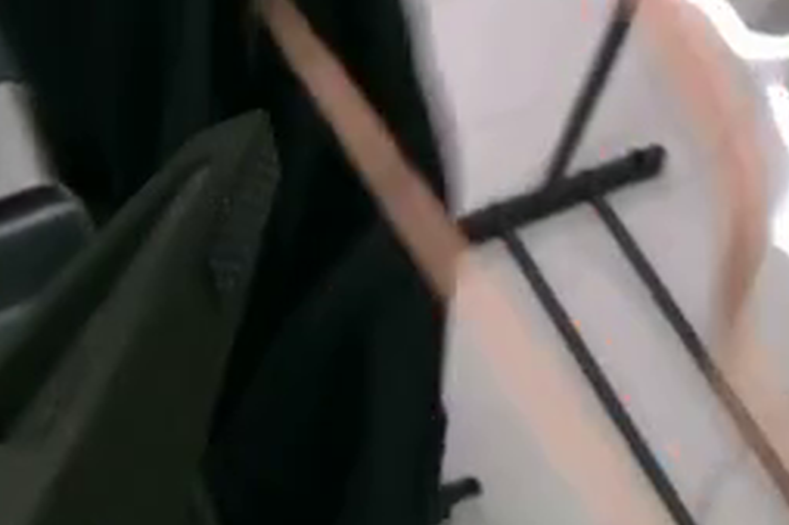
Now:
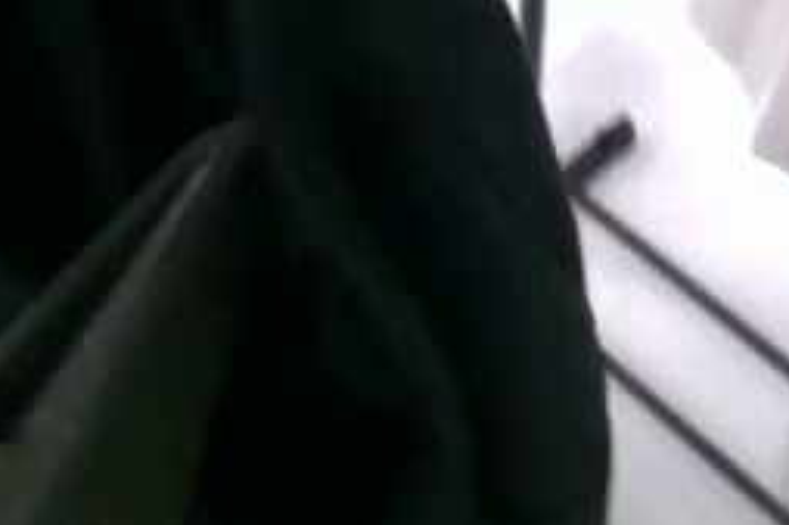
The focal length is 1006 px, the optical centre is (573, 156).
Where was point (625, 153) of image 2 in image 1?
[655, 174]
